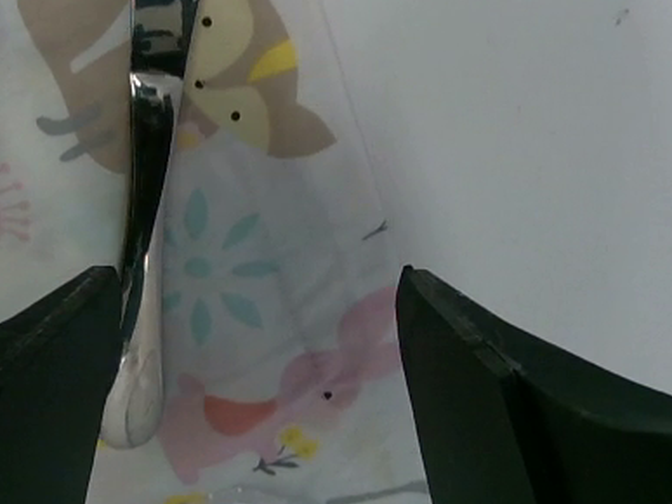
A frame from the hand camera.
**Question:** As seen in the picture, which way should the gripper move horizontally to close the gap between itself and the silver knife at column 160, row 86? Return JSON.
**Answer:** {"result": "left"}

**Question:** Image-space vertical direction needed to move the placemat at column 278, row 296 onto the silver knife at column 160, row 86: up or down? Return JSON.
**Answer:** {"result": "up"}

**Question:** Across the image, toward the silver knife at column 160, row 86, which way does the placemat at column 278, row 296 need to go? Left or right? Return JSON.
**Answer:** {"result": "left"}

